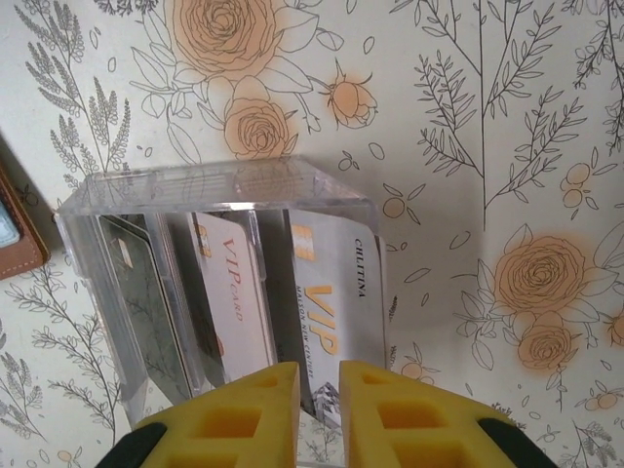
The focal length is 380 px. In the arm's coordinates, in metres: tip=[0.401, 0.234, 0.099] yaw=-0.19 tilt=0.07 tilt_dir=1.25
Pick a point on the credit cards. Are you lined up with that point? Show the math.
Credit cards: pixel (336, 293)
Going straight down, the gripper lands at: (317, 312)
Gap right in the image ≈ 0.006 m
Gap up in the image ≈ 0.009 m
Image right, in the arm's axes = (cos(yaw), sin(yaw)) = (cos(-0.19), sin(-0.19)) = (0.982, -0.189)
Image up, in the arm's axes = (-sin(yaw), cos(yaw)) = (0.189, 0.982)
Move = gap right * image right + gap up * image up = 0.006 * (0.982, -0.189) + 0.009 * (0.189, 0.982) = (0.008, 0.008) m
New position = tip + move = (0.401, 0.234) + (0.008, 0.008) = (0.409, 0.242) m
Length of the move = sqrt(0.008^2 + 0.008^2) = 0.011 m
Lined up (within 0.02 m)? 0.011 < 0.02, so yes
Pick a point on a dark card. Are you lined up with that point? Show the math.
Dark card: pixel (146, 293)
Going straight down, the gripper lands at: (317, 312)
Gap right in the image ≈ -0.063 m
Gap up in the image ≈ -0.004 m
Image right, in the arm's axes = (cos(yaw), sin(yaw)) = (cos(-0.19), sin(-0.19)) = (0.982, -0.189)
Image up, in the arm's axes = (-sin(yaw), cos(yaw)) = (0.189, 0.982)
Move = gap right * image right + gap up * image up = -0.063 * (0.982, -0.189) + (-0.004) * (0.189, 0.982) = (-0.063, 0.008) m
New position = tip + move = (0.401, 0.234) + (-0.063, 0.008) = (0.338, 0.242) m
Length of the move = sqrt((-0.063)^2 + 0.008^2) = 0.064 m
Lined up (within 0.02 m)? 0.064 >= 0.02, so no
